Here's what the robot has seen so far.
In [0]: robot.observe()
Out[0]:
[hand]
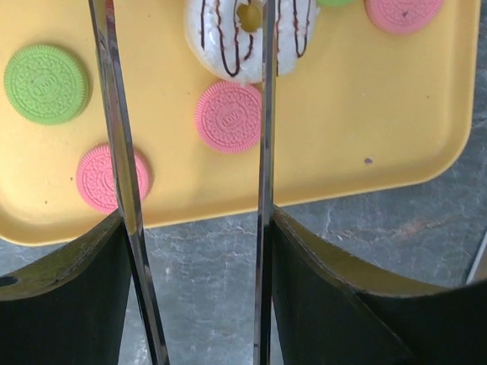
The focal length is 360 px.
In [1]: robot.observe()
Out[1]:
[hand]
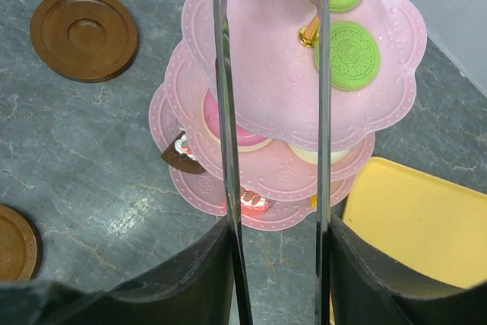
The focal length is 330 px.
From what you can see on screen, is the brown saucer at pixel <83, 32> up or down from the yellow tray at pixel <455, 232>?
up
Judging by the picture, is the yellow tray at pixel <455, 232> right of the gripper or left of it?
right
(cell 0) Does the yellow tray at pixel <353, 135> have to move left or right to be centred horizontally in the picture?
left
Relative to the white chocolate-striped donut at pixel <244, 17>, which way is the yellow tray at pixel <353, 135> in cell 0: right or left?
right
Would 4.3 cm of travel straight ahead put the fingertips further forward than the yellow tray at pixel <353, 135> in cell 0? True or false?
false
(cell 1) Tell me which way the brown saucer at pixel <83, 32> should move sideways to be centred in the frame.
right
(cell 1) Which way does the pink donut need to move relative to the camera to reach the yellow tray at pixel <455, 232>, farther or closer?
farther
